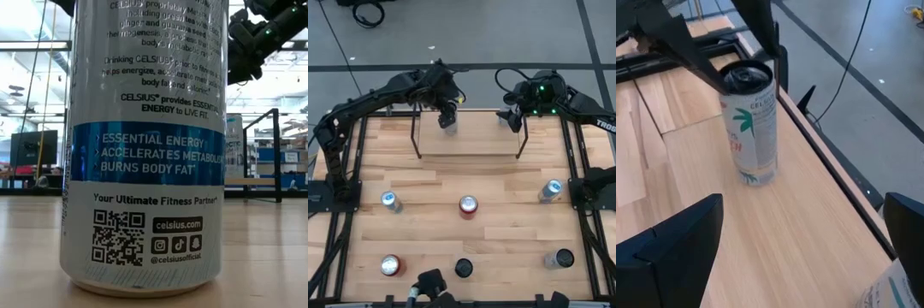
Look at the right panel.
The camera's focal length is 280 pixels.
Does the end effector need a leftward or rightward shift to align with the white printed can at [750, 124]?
left
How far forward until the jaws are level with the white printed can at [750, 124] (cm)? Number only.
17.5
